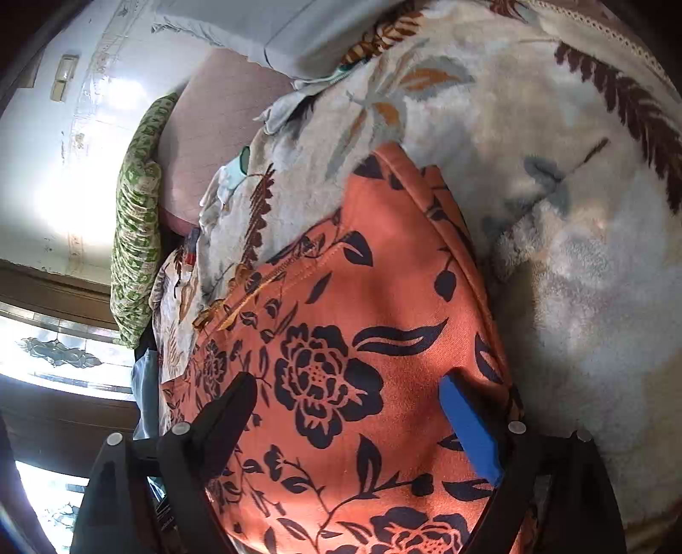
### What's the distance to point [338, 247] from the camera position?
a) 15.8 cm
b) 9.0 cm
a) 15.8 cm

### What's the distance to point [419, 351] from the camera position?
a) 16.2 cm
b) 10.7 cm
b) 10.7 cm

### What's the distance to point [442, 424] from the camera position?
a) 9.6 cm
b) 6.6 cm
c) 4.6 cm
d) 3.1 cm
a) 9.6 cm

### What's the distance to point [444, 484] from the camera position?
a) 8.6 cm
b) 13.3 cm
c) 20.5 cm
a) 8.6 cm

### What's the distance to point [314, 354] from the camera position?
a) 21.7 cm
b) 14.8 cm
b) 14.8 cm

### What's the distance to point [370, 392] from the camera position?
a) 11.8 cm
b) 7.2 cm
a) 11.8 cm

